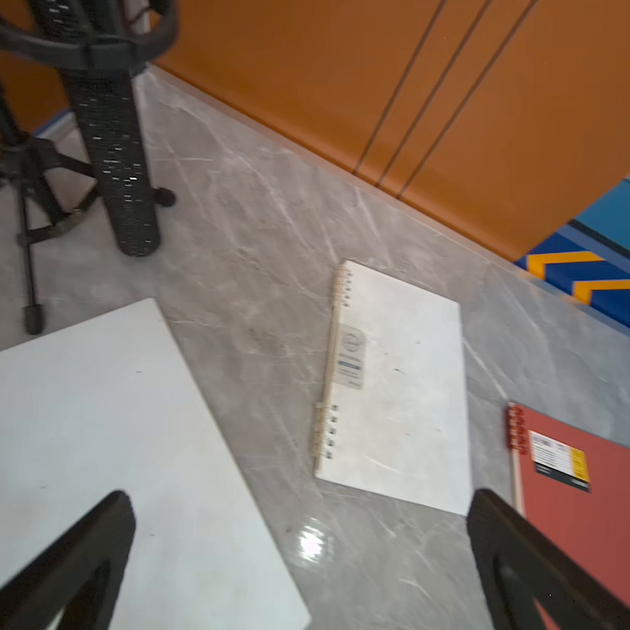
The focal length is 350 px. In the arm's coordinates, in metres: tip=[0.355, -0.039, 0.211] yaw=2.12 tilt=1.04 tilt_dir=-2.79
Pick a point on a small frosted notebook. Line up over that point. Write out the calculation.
Small frosted notebook: pixel (585, 495)
Going straight down, the gripper lands at: (217, 524)
Gap right in the image ≈ 0.373 m
Gap up in the image ≈ 0.026 m
Image right, in the arm's axes = (cos(yaw), sin(yaw)) = (cos(2.12), sin(2.12)) = (-0.522, 0.853)
Image up, in the arm's axes = (-sin(yaw), cos(yaw)) = (-0.853, -0.522)
Move = gap right * image right + gap up * image up = 0.373 * (-0.522, 0.853) + 0.026 * (-0.853, -0.522) = (-0.217, 0.305) m
Goal = tip + move = (0.355, -0.039) + (-0.217, 0.305) = (0.138, 0.266) m
Length of the move = sqrt((-0.217)^2 + 0.305^2) = 0.374 m
Lined up to begin with (within 0.02 m)? 0.374 >= 0.02, so no
